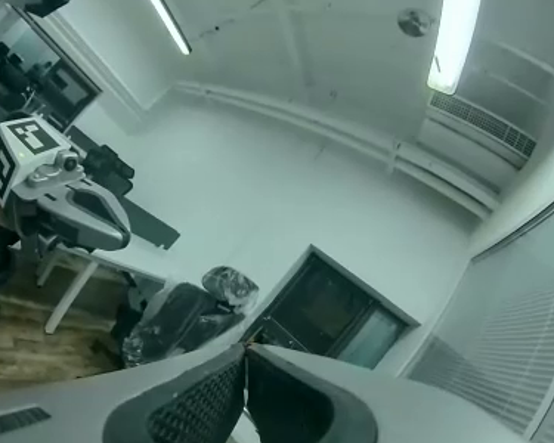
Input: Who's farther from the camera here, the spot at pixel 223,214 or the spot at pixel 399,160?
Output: spot at pixel 223,214
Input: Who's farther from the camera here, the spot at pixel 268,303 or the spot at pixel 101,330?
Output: spot at pixel 268,303
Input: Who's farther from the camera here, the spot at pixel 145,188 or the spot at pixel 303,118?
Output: spot at pixel 145,188
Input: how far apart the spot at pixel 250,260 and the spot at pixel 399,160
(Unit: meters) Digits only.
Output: 1.81
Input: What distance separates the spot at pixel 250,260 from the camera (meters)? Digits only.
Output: 2.34
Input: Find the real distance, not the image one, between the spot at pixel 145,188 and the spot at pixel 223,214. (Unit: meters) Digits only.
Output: 1.65
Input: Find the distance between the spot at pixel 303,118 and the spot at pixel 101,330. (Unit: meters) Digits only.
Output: 3.01
